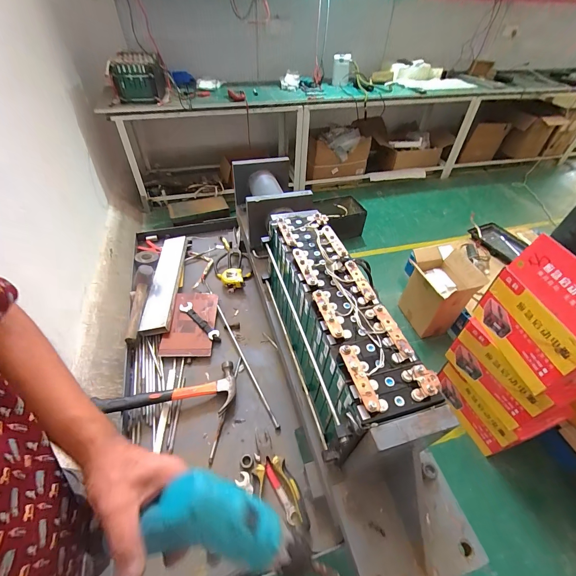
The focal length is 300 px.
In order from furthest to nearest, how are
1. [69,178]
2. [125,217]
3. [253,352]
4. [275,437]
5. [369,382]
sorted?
1. [125,217]
2. [69,178]
3. [253,352]
4. [275,437]
5. [369,382]

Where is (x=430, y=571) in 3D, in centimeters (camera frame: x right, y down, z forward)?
(21.2, 42.0, 44.5)

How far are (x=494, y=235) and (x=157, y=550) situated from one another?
8.147 ft

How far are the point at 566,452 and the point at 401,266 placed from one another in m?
1.241

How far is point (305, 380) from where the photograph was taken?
67.3 cm

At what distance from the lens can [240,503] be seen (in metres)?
0.267

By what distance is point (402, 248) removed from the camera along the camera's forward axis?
2.254 metres

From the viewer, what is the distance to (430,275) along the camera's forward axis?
1.648 metres

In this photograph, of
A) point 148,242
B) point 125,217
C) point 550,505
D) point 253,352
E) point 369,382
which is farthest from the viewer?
point 125,217

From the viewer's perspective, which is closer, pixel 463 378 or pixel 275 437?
pixel 275 437

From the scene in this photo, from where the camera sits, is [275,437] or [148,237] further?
[148,237]

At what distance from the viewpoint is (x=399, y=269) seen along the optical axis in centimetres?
206.0

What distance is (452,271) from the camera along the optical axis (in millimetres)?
1601

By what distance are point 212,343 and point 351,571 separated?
2.942 ft

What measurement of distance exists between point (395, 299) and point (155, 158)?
81.15 inches

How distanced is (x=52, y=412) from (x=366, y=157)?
282.5cm

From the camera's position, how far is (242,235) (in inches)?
42.68

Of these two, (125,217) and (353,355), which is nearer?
(353,355)

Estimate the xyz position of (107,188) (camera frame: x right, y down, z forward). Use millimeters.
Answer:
(-1332, -732, 2221)

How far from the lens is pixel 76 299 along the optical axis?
4.868ft

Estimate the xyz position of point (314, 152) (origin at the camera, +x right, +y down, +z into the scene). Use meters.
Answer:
(0.226, -1.167, 2.579)

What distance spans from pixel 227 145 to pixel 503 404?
8.154 ft

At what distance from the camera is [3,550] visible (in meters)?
0.217
